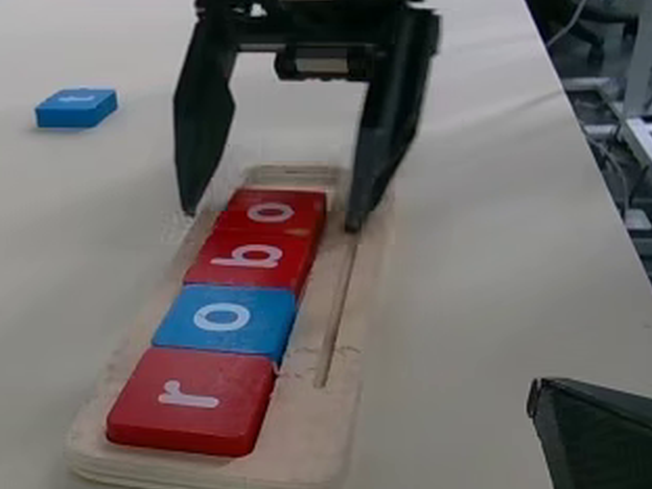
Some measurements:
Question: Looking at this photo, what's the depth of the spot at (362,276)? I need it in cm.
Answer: Roughly 22.7 cm.

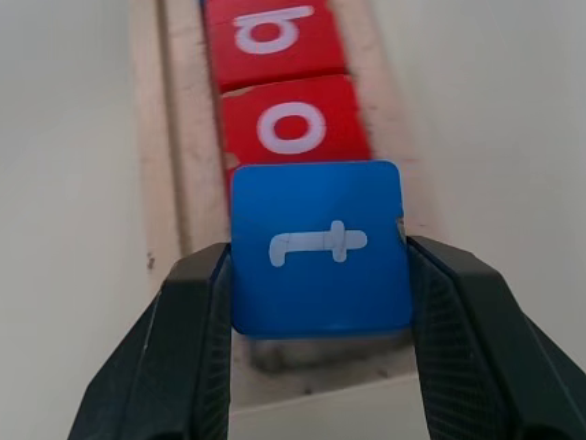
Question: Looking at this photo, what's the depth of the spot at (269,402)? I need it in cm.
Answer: Roughly 10.4 cm.

